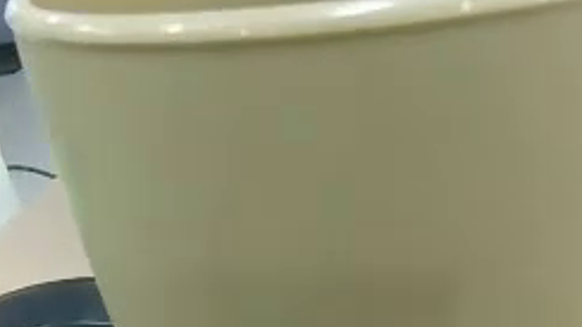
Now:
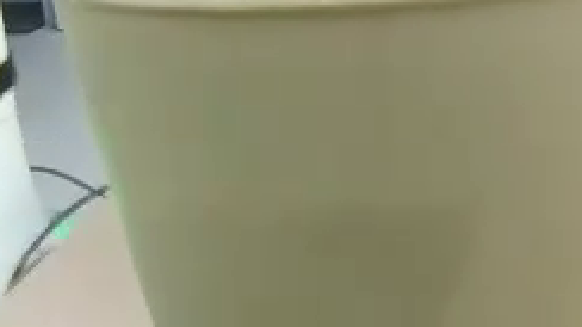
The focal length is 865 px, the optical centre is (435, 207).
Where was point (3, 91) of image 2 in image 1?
out of view
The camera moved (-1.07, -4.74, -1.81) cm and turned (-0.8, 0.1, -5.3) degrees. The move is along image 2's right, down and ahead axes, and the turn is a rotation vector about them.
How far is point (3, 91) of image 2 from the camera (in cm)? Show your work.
Same point in image 1: out of view, so can't triangulate
Depth: about 58.4 cm
